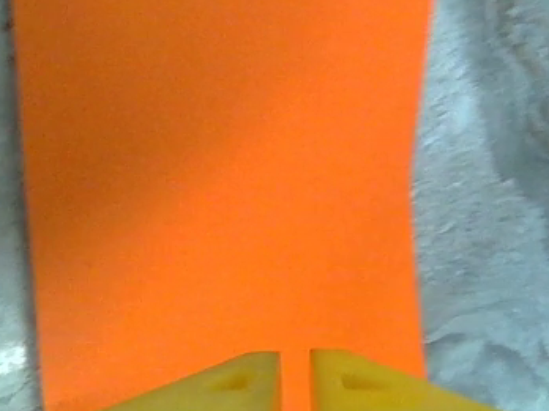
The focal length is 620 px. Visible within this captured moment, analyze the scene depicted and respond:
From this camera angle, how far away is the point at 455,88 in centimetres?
16.4

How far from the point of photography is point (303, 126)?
0.440 feet

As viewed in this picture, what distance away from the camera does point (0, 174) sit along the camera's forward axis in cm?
10.1

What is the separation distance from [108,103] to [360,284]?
8.7 centimetres

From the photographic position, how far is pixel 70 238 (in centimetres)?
11.2

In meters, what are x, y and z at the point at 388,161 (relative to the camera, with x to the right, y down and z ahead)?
(0.029, -0.011, 0.156)

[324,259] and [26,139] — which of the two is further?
[324,259]

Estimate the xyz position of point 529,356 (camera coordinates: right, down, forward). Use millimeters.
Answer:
(102, 60, 250)

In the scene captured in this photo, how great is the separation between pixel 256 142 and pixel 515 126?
0.325ft

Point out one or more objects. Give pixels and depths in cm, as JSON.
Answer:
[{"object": "sheet", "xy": [221, 88], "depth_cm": 11.8}]

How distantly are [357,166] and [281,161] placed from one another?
2.4 centimetres

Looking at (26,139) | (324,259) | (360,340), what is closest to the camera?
(26,139)

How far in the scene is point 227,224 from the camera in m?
0.130

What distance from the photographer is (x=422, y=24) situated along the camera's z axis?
0.147 meters

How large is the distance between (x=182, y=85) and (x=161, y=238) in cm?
3.0

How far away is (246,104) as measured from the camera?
123mm

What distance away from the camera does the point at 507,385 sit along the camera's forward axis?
247 millimetres

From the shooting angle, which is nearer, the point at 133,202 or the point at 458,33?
the point at 133,202
